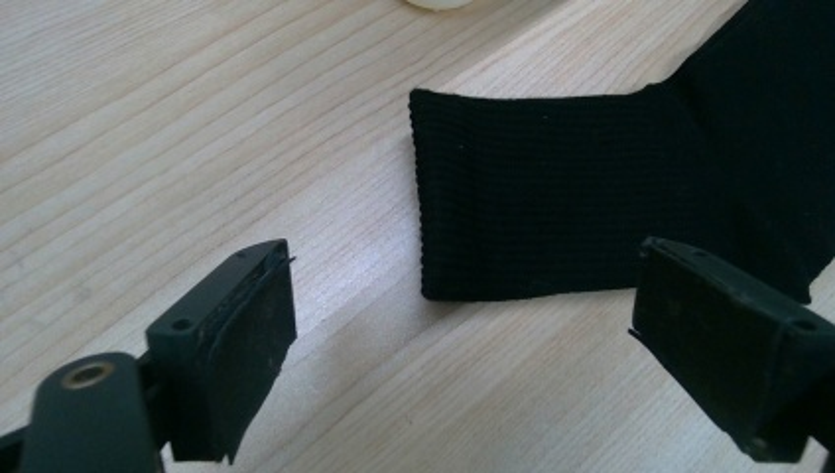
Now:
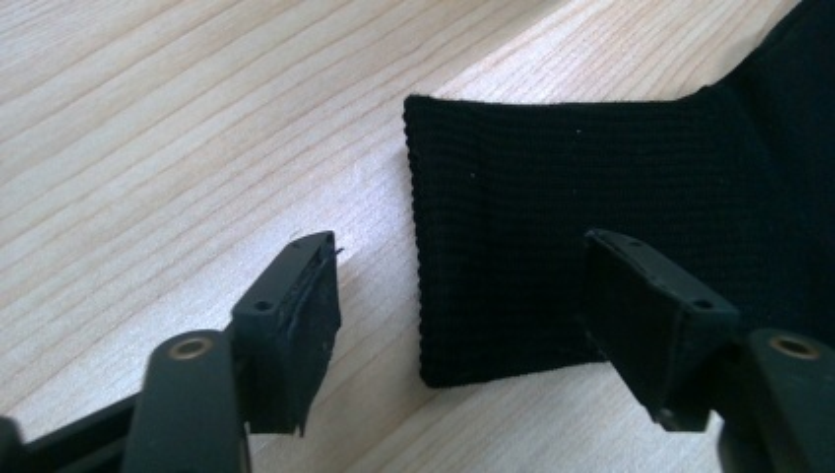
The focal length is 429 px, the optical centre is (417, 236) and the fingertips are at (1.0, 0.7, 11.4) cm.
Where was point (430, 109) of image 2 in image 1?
[429, 100]
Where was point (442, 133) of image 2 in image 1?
[439, 119]
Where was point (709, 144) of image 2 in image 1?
[653, 128]
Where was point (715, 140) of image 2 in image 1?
[658, 125]
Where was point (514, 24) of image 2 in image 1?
[497, 40]
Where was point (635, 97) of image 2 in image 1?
[595, 93]
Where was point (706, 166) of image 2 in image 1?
[650, 144]
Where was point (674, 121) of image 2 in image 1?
[625, 110]
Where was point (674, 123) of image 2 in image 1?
[625, 112]
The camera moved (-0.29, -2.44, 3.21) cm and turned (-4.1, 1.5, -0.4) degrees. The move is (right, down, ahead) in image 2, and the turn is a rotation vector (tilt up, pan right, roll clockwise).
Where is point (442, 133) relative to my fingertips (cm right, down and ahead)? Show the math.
In image 1: (439, 119)
Lens distortion: small
With the camera's turn undone = (439, 119) rotated by (4.1, -1.5, 0.4) degrees = (429, 86)
Parallax in y = 86 − 133 = -47 px
Pixels from centre = 86 − 236 = -150 px
Depth = (focal length × move down − pixels from centre × move ahead) / parallax = (429 × (-2.44) − (-150) × 3.21) / (-47) = (-1046.76 − (-481.5)) / (-47) = -565.26 / (-47) = 12.0 cm
Right of the camera = (x − centre x) × depth / focal length = (442 − 417) × 12.0 / 429 = 0.7 cm
Down from the camera = (y − centre y) × depth / focal length = (133 − 236) × 12.0 / 429 = -2.9 cm
Offset = (right, down, depth) − fingertips = (0.7, -2.9, 12.0) − (1.0, 0.7, 11.4) = (-0.3, -3.6, 0.6) cm
Would the fingertips close on that exact spot? no
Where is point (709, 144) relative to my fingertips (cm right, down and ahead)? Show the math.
In image 1: (653, 128)
Lens distortion: small
With the camera's turn undone = (653, 128) rotated by (4.1, -1.5, 0.4) degrees = (644, 98)
Parallax in x = 644 − 709 = -65 px
Pixels from centre = 644 − 417 = 227 px
Depth = (focal length × move right − pixels from centre × move ahead) / parallax = (429 × (-0.29) − 227 × 3.21) / (-65) = (-124.41 − 728.67) / (-65) = -853.08 / (-65) = 13.1 cm
Right of the camera = (x − centre x) × depth / focal length = (709 − 417) × 13.1 / 429 = 8.9 cm
Down from the camera = (y − centre y) × depth / focal length = (144 − 236) × 13.1 / 429 = -2.8 cm
Offset = (right, down, depth) − fingertips = (8.9, -2.8, 13.1) − (1.0, 0.7, 11.4) = (7.9, -3.5, 1.7) cm
Would the fingertips close on that exact spot? no
